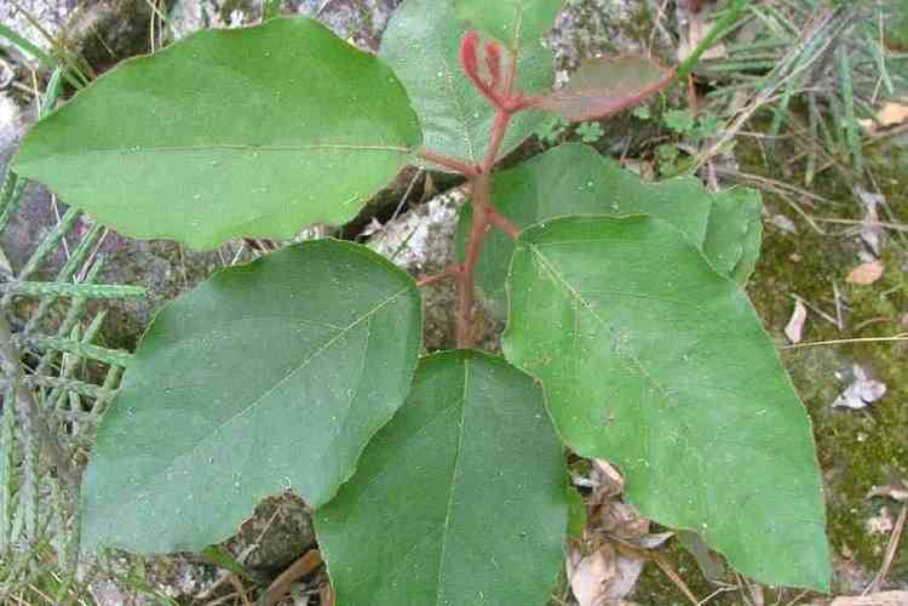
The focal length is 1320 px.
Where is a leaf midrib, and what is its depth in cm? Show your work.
Position in the image: (241, 147)
Endpoints: (49, 154), (408, 150)
Apparent size = sqrt((408 - 49)^2 + (154 - 150)^2) = 359 px
Physical size: about 10.5 cm
Distance from the camera = focal length * physical size / apparent size = 1320 * 10.5 / 359 = 38.6 cm
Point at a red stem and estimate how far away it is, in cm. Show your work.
Position in the image: (484, 172)
Endpoints: (467, 347), (496, 44)
Apparent size = sqrt((496 - 467)^2 + (347 - 44)^2) = 304 px
Physical size: about 9.7 cm
Distance from the camera = focal length * physical size / apparent size = 1320 * 9.7 / 304 = 42.1 cm
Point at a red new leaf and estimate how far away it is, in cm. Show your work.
Position in the image: (607, 87)
Endpoints: (535, 106), (673, 69)
Apparent size = sqrt((673 - 535)^2 + (106 - 69)^2) = 143 px
Physical size: about 4.1 cm
Distance from the camera = focal length * physical size / apparent size = 1320 * 4.1 / 143 = 37.8 cm
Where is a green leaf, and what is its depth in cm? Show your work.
Position in the image: (229, 135)
Endpoints: (15, 164), (411, 113)
Apparent size = sqrt((411 - 15)^2 + (164 - 113)^2) = 399 px
Physical size: about 11.6 cm
Distance from the camera = focal length * physical size / apparent size = 1320 * 11.6 / 399 = 38.4 cm
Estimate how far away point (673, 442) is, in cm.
38.4
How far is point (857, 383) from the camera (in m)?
0.575
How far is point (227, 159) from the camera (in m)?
0.386
